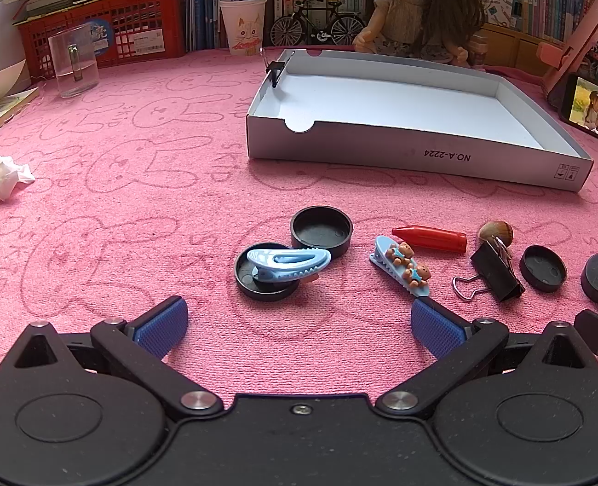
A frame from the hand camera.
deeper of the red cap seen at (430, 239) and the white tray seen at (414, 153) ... The white tray.
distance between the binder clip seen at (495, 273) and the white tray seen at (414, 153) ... 110mm.
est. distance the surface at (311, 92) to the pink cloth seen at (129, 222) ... 249mm.
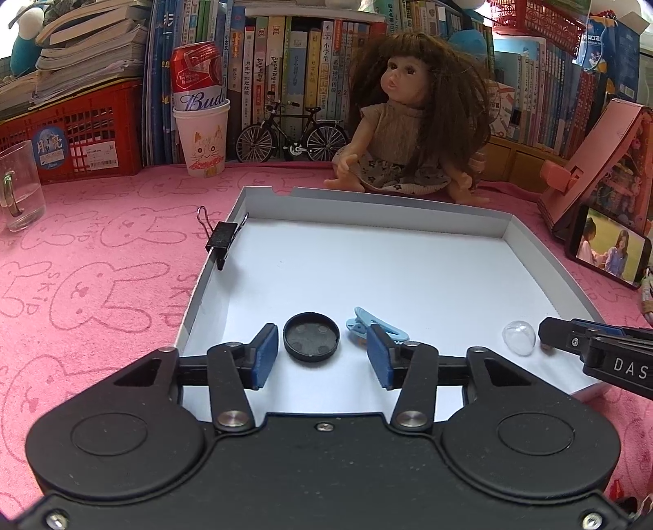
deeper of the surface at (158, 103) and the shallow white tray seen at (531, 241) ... The surface at (158, 103).
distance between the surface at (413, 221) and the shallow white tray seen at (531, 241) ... 136mm.
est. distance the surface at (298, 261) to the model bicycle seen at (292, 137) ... 267mm.
